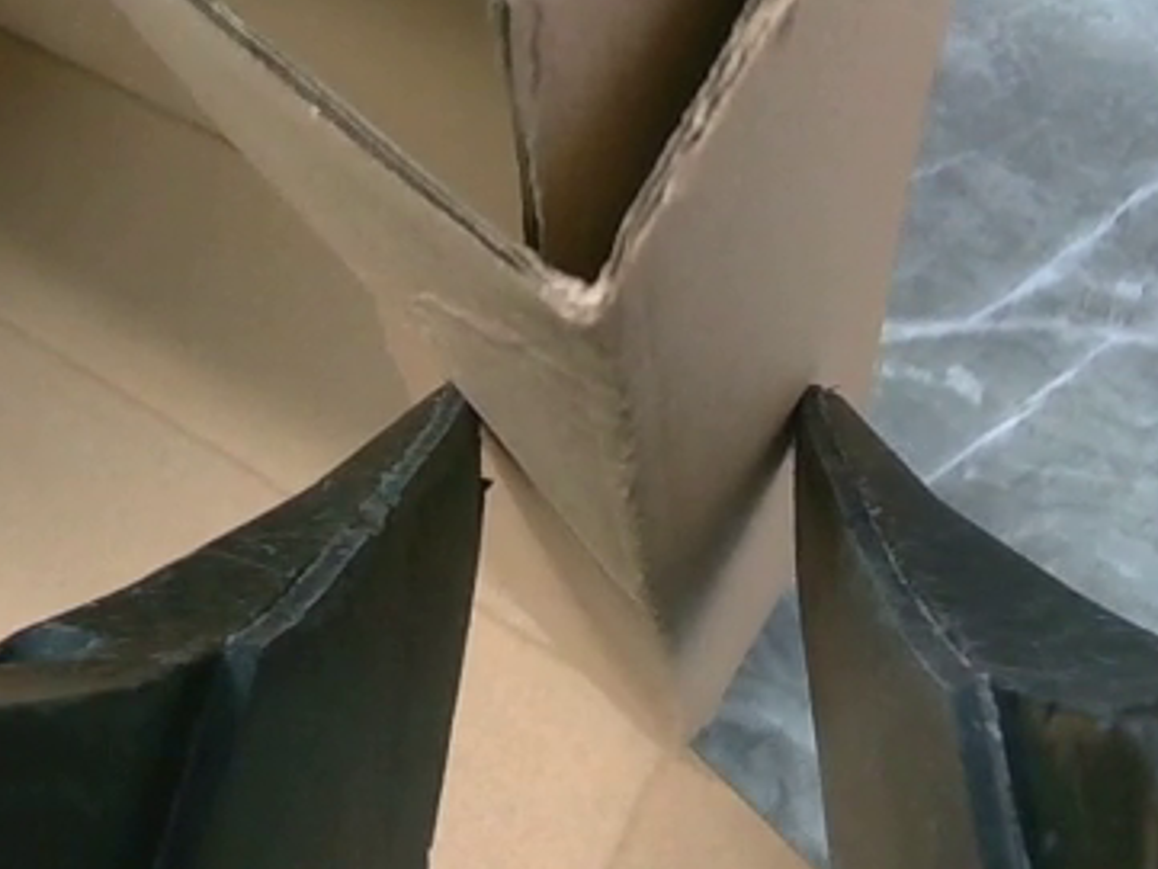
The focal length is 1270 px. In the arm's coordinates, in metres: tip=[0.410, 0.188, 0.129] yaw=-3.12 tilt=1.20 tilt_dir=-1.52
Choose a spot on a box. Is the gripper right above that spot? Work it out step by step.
Box: at (30, 46)
Going straight down, the gripper lands at: (633, 419)
Error right in the picture ≈ -0.163 m
Error up in the picture ≈ 0.116 m
Picture right, in the arm's axes = (cos(yaw), sin(yaw)) = (cos(-3.12), sin(-3.12)) = (-1.000, -0.022)
Picture up, in the arm's axes = (-sin(yaw), cos(yaw)) = (0.022, -1.000)
Move = error right · picture right + error up · picture up = -0.163 · (-1.000, -0.022) + 0.116 · (0.022, -1.000) = (0.166, -0.112) m
New position = tip + move = (0.410, 0.188) + (0.166, -0.112) = (0.576, 0.076) m
Length of the move = √(0.166² + (-0.112)²) = 0.200 m
Lined up (within 0.02 m)? 0.200 ≥ 0.02, so no
